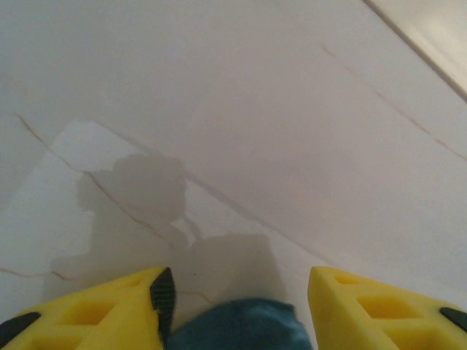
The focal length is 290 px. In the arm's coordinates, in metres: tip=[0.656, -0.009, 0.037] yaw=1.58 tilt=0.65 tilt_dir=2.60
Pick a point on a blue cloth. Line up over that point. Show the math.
Blue cloth: pixel (246, 324)
Spot straight below the gripper: (231, 276)
Offset right in the picture ≈ 0.005 m
Offset up in the picture ≈ -0.016 m
Picture right, in the arm's axes = (cos(yaw), sin(yaw)) = (cos(1.58), sin(1.58)) = (-0.009, 1.000)
Picture up, in the arm's axes = (-sin(yaw), cos(yaw)) = (-1.000, -0.009)
Move = offset right × picture right + offset up × picture up = 0.005 × (-0.009, 1.000) + (-0.016) × (-1.000, -0.009) = (0.016, 0.005) m
New position = tip + move = (0.656, -0.009) + (0.016, 0.005) = (0.672, -0.004) m
Length of the move = √(0.016² + 0.005²) = 0.017 m
Lined up to begin with (within 0.02 m)? 0.017 < 0.02, so yes
